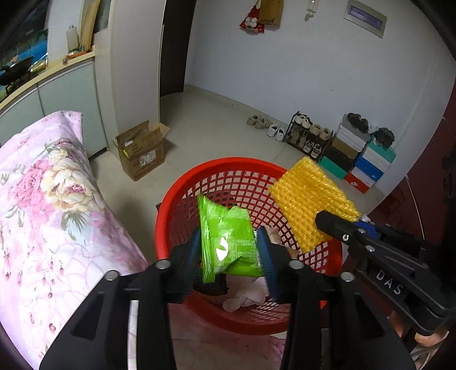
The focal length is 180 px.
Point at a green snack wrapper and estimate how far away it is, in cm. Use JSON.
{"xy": [228, 246], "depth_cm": 10.4}
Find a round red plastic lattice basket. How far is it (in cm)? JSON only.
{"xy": [230, 181], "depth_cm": 24.7}
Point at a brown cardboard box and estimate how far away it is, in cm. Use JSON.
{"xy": [143, 154], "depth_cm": 92.5}
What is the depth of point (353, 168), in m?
1.31
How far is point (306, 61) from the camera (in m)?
1.17
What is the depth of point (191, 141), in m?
1.32
